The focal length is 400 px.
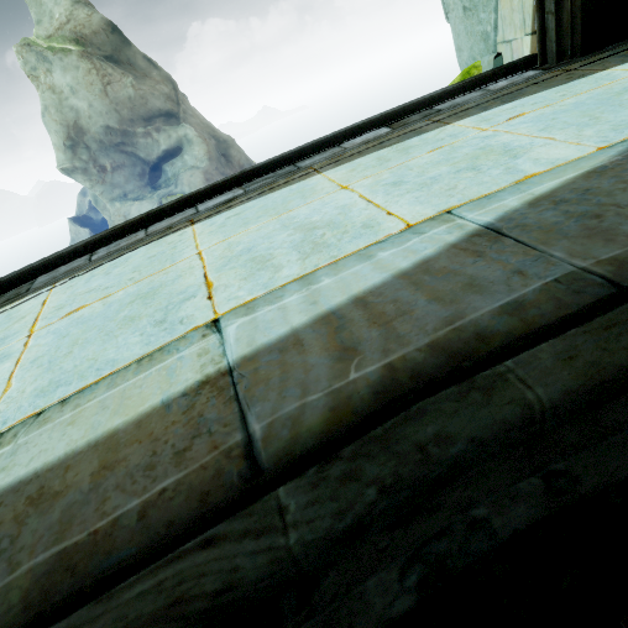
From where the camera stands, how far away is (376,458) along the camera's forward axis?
0.52 meters

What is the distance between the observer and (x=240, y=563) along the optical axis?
475 mm

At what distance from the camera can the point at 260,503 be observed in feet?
1.76

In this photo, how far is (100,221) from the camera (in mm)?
56387

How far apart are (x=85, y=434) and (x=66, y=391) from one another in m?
0.33

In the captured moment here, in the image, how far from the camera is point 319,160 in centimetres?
329

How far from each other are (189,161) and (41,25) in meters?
16.1

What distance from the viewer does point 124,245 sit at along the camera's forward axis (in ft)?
10.4

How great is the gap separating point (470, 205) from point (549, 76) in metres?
2.34

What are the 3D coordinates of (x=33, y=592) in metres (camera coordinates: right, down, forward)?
(-0.44, 0.44, 0.65)

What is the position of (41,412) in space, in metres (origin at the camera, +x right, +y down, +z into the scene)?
(-0.78, 0.28, 1.20)

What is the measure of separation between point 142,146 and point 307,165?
41.5 metres

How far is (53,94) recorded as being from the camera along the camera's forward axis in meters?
36.7

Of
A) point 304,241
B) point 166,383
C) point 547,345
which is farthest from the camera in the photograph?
point 304,241

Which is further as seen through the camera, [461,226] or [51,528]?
[461,226]

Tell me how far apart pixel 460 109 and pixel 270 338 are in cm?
276

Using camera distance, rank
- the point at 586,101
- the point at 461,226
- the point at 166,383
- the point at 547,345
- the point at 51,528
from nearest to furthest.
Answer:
1. the point at 547,345
2. the point at 51,528
3. the point at 166,383
4. the point at 461,226
5. the point at 586,101

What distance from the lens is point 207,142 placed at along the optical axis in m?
38.7

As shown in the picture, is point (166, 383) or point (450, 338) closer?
point (450, 338)

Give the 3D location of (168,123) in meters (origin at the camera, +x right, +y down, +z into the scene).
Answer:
(-13.91, -18.42, 39.22)

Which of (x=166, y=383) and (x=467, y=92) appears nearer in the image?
(x=166, y=383)

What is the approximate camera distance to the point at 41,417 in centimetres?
117

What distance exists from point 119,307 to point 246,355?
3.44 ft
